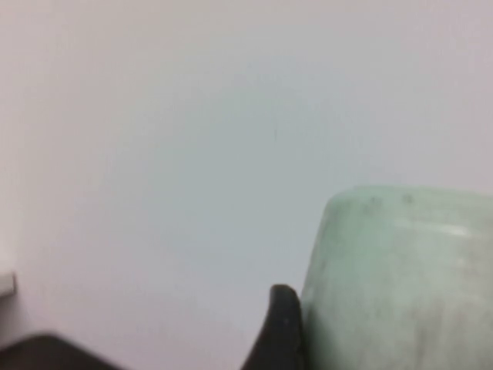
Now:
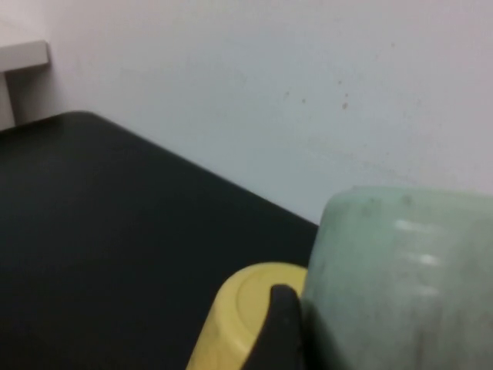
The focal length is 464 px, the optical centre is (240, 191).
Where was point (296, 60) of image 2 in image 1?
[230, 327]
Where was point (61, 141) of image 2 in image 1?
out of view
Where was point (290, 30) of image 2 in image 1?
[222, 305]
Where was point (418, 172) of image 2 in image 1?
out of view
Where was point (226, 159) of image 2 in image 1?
out of view
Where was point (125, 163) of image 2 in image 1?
out of view
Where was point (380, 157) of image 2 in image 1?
out of view
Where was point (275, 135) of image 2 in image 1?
out of view
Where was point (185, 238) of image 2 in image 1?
out of view
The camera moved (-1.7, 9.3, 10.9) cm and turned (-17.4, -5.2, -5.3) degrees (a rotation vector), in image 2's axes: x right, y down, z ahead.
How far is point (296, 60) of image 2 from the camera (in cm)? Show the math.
Same point in image 1: (230, 327)
Lens distortion: small
With the camera's turn undone = (230, 327) rotated by (17.4, 5.2, 5.3) degrees = (266, 183)
Parallax in y = 183 - 60 = 123 px
Pixels from centre = 183 - 191 = -8 px
Depth = (focal length * move down - pixels from centre * move ahead) / parallax = (464 * 9.3 - (-8) * 10.9) / 123 = (4315.2 - (-87.2)) / 123 = 4402.4 / 123 = 35.8 cm
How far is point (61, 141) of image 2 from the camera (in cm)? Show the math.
Same point in image 1: out of view, so can't triangulate
Estimated depth ~ 52.7 cm
